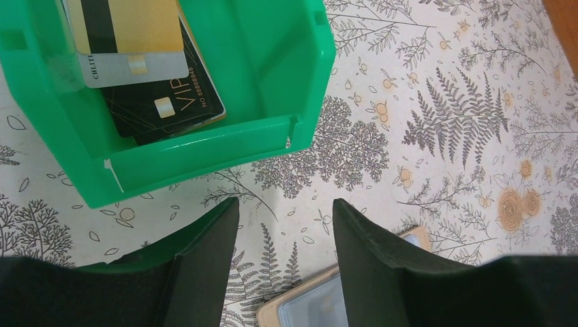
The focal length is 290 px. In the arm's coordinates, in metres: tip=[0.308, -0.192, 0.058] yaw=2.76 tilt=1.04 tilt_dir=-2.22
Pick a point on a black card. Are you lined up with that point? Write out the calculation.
Black card: pixel (151, 105)
Where the gripper would land if it went straight down: (254, 202)
Error right in the picture ≈ -0.065 m
Error up in the picture ≈ 0.055 m
Picture right, in the arm's axes = (cos(yaw), sin(yaw)) = (cos(2.76), sin(2.76)) = (-0.928, 0.372)
Picture up, in the arm's axes = (-sin(yaw), cos(yaw)) = (-0.372, -0.928)
Move = error right × picture right + error up × picture up = -0.065 × (-0.928, 0.372) + 0.055 × (-0.372, -0.928) = (0.040, -0.075) m
New position = tip + move = (0.308, -0.192) + (0.040, -0.075) = (0.348, -0.267) m
Length of the move = √(0.040² + (-0.075)²) = 0.085 m
Lined up (within 0.02 m)? 0.085 ≥ 0.02, so no
